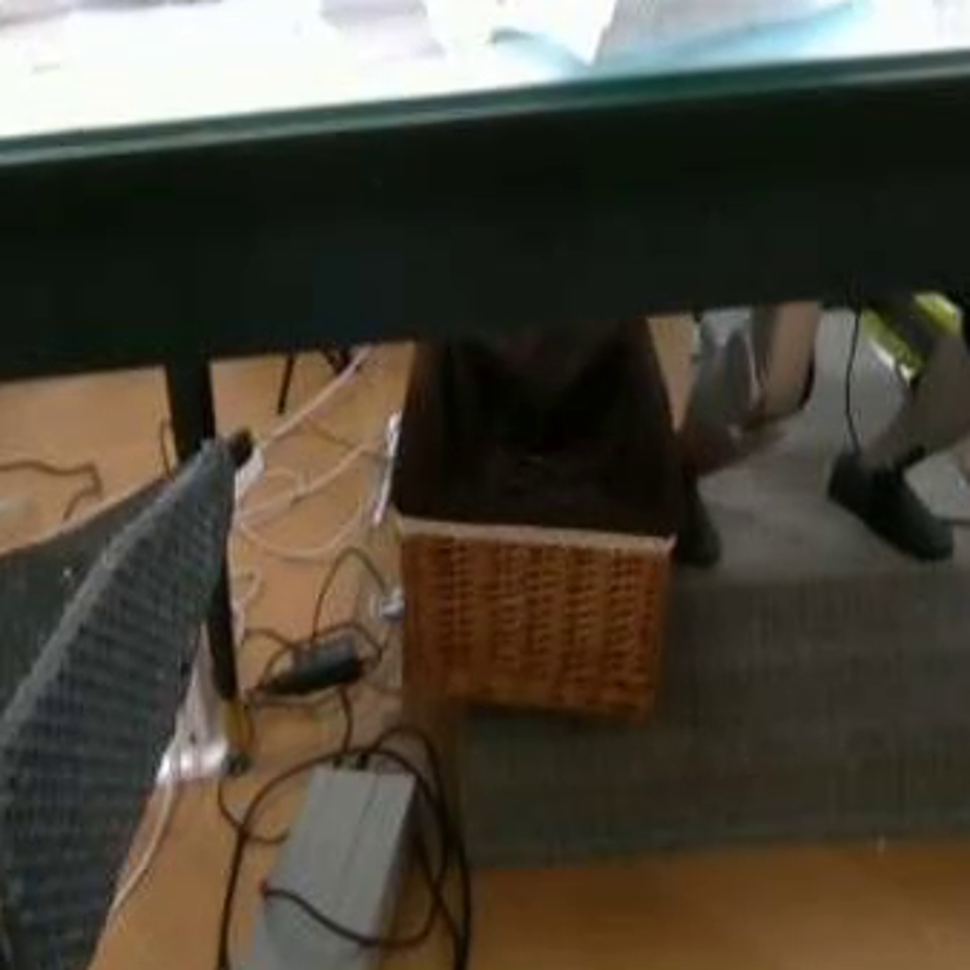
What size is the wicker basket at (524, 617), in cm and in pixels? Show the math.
Actual span ≈ 28.7 cm
Endpoints: (410, 607), (661, 629)
Span in pixels = sqrt((661 - 410)^2 + (629 - 607)^2) = 252 px
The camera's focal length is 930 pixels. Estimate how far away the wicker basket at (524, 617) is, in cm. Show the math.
Depth = focal length * actual span / span in pixels = 930 * 28.7 / 252 = 105.9 cm
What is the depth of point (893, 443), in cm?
129.2
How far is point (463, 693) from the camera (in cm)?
109.5
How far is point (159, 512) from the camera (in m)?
0.101
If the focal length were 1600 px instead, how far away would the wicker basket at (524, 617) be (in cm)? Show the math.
Depth = focal length * actual span / span in pixels = 1600 * 28.7 / 252 = 182.2 cm
